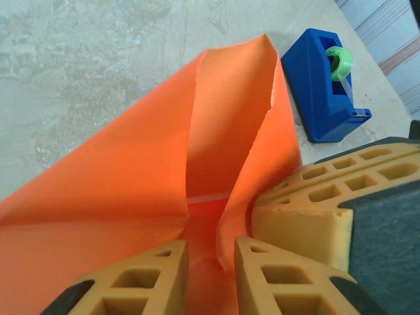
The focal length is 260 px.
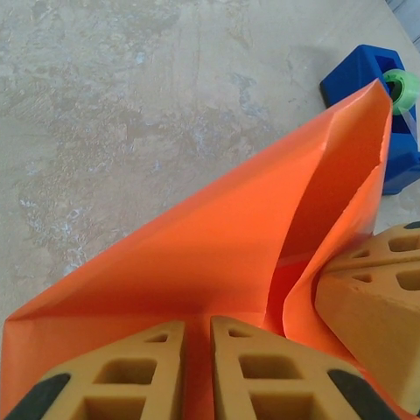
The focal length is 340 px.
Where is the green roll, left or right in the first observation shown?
Right
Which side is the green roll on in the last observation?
Right
